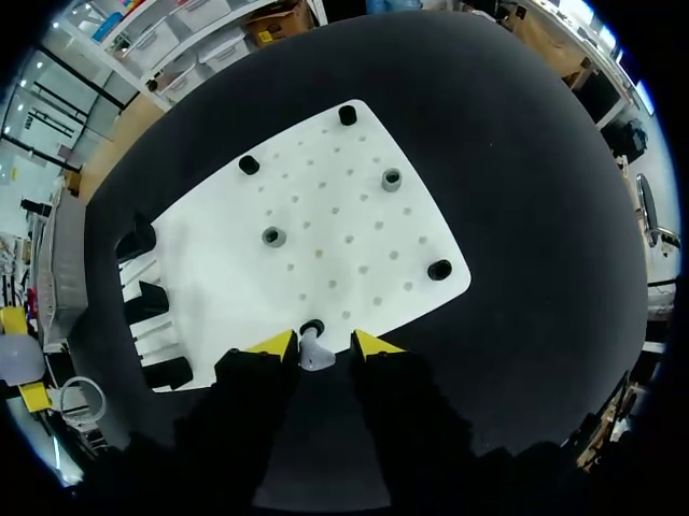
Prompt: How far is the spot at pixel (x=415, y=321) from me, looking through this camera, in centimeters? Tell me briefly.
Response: The spot at pixel (x=415, y=321) lies at roughly 12.5 centimeters from the camera.

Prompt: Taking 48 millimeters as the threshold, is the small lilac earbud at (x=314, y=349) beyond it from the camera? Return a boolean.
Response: true

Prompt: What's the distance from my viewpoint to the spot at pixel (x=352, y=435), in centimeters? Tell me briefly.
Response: The z-distance from the camera to the spot at pixel (x=352, y=435) is 12.0 centimeters.

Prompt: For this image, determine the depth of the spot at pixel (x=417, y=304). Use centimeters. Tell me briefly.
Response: Measured from the camera, the spot at pixel (x=417, y=304) is 12.3 centimeters away.

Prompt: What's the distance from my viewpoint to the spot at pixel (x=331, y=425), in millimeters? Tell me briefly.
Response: The camera sees the spot at pixel (x=331, y=425) at a depth of 124 millimeters.

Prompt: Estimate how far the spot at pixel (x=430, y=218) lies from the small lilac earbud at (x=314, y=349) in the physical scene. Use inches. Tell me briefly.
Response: From the small lilac earbud at (x=314, y=349) to the spot at pixel (x=430, y=218) it is 3.9 inches.

